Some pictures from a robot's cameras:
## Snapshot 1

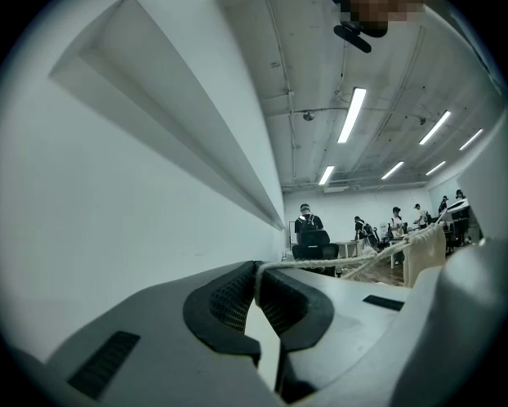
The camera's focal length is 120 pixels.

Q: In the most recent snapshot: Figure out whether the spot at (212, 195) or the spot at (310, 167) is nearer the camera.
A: spot at (212, 195)
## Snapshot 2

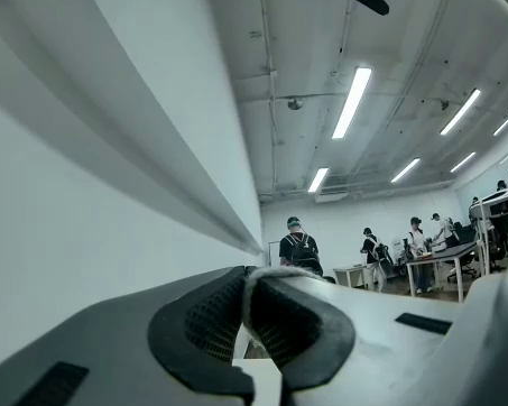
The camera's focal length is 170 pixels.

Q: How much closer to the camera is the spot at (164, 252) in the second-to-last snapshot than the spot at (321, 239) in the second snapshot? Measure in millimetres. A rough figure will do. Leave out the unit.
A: 5003
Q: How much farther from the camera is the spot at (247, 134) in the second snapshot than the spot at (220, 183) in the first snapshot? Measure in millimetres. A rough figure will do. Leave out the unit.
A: 2114
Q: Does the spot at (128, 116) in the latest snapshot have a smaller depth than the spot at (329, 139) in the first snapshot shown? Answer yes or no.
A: yes
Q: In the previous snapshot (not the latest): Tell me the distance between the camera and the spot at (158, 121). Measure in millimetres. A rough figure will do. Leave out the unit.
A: 275
